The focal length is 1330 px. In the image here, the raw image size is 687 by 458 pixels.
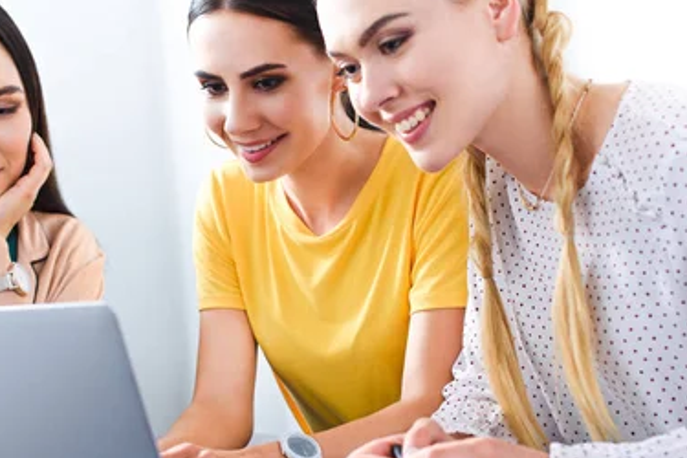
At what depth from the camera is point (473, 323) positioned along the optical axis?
5.11ft

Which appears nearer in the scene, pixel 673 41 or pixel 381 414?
pixel 381 414

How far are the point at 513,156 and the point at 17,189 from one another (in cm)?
88

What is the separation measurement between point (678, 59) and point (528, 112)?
1.87 meters

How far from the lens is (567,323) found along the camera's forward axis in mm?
1396

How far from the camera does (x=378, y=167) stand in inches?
76.7

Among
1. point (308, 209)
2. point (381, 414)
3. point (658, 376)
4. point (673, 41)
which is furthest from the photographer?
point (673, 41)

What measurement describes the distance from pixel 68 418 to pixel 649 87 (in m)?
0.68

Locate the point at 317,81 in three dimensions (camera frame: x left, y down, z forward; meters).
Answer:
(0.04, -0.21, 1.88)

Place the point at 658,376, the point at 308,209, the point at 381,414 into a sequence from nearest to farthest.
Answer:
the point at 658,376, the point at 381,414, the point at 308,209

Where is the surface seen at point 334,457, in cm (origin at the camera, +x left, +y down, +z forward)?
(1, 26, 149)

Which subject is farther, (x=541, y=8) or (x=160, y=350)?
(x=160, y=350)

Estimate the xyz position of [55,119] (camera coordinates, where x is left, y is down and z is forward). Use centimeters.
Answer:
(75, -29, 346)

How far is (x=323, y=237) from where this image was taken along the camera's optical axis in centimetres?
195

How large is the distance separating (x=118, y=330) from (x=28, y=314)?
0.29 feet

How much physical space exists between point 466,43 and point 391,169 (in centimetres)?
60

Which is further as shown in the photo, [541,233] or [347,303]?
[347,303]

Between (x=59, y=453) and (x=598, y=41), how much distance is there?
2455mm

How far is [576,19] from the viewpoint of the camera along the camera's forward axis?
337 cm

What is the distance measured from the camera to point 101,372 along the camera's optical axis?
3.51 feet

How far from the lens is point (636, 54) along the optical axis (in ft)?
10.6

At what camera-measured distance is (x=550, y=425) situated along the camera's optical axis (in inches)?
59.8

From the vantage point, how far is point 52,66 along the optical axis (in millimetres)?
3449
